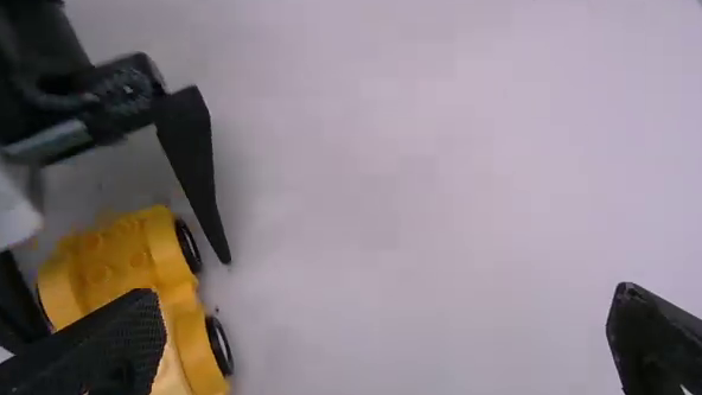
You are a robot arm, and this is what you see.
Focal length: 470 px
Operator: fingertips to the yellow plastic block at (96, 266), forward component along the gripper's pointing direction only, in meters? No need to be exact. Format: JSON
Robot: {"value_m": 0.09}
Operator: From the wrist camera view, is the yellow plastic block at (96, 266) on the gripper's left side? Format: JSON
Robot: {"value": true}
